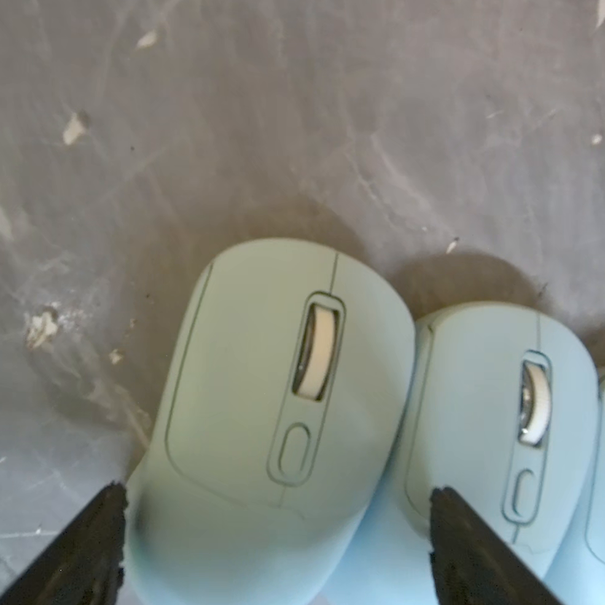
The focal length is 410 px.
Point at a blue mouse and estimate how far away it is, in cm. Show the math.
Pixel: (503, 405)
Edge pixels: (393, 456), (570, 518)
Span in the image = √((570 - 393)² + (518 - 456)²) = 188 px
True span ≈ 4.8 cm
Distance from the camera = focal length · true span / span in the image = 410 · 4.8 / 188 = 10.5 cm
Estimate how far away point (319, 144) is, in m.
0.107
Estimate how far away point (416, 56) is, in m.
0.105
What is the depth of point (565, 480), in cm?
10.3
